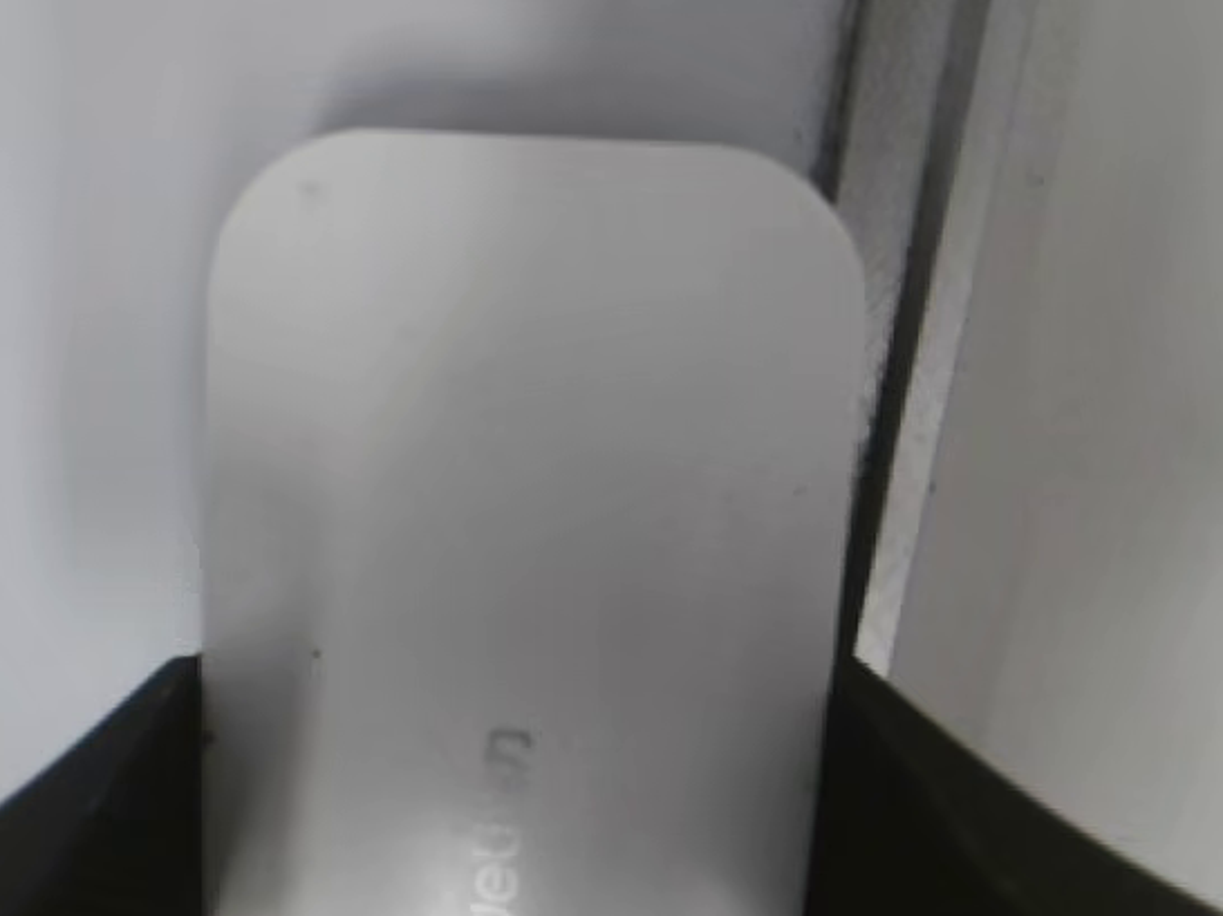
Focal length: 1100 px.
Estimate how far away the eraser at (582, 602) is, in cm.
10.3
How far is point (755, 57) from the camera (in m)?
0.134
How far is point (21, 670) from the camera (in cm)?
16.6
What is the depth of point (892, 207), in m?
0.136
